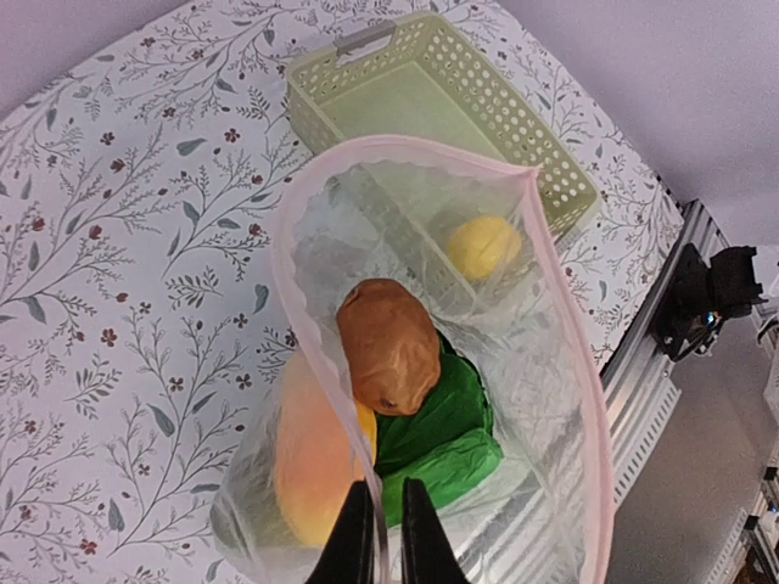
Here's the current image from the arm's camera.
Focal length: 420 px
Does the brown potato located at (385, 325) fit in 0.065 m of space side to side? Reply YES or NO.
YES

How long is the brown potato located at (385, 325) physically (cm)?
8.2 cm

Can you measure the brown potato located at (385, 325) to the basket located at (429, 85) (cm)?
36.8 cm

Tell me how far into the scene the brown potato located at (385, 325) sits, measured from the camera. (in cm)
22.2 cm

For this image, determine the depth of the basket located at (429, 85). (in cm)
46.9 cm

